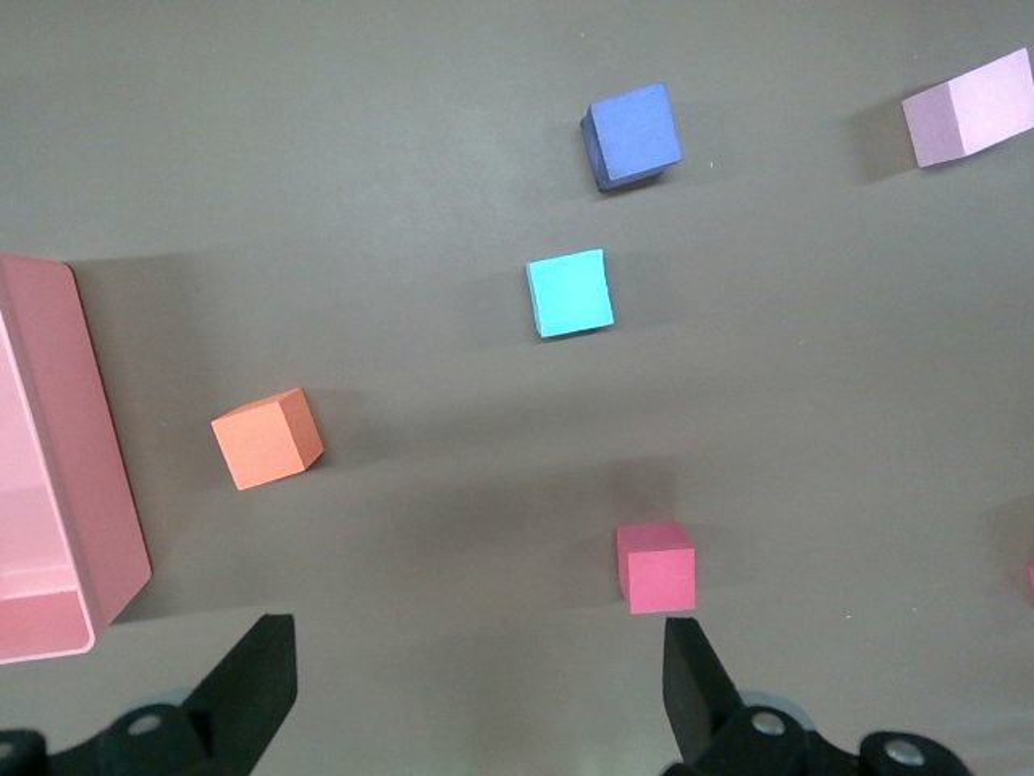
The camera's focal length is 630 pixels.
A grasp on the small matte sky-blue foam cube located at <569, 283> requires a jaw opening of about 0.060 meters.
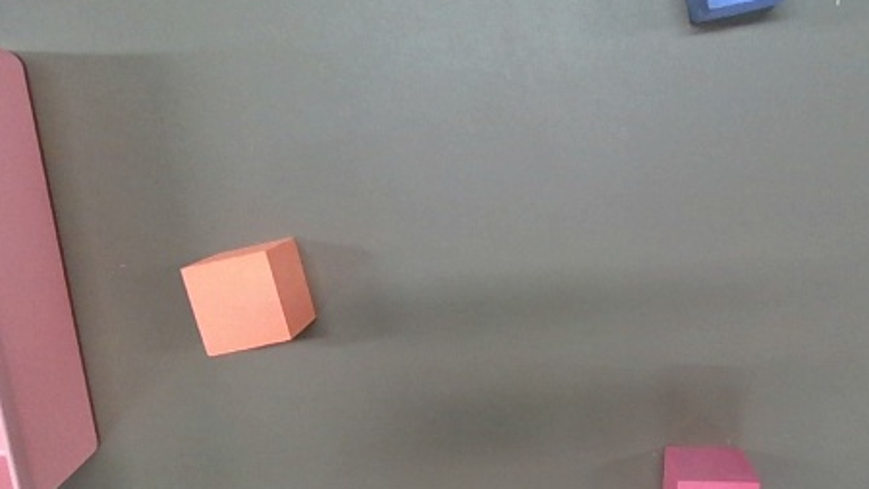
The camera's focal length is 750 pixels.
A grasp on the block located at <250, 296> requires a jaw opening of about 0.078 meters.
